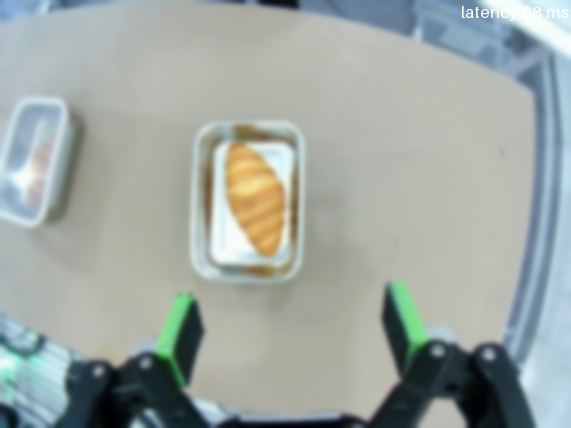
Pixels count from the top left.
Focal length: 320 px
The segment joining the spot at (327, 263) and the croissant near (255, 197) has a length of 0.131 m.
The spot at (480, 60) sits 1.360 m from the camera.
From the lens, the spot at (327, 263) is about 0.416 m away.
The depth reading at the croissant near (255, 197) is 0.366 m.
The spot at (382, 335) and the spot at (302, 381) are 0.128 m apart.
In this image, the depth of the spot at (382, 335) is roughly 0.414 m.
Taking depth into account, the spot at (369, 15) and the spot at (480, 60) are 0.640 m apart.
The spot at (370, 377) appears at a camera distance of 0.414 m.
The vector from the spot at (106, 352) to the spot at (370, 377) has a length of 0.397 m.
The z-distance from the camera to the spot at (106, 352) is 0.418 m.
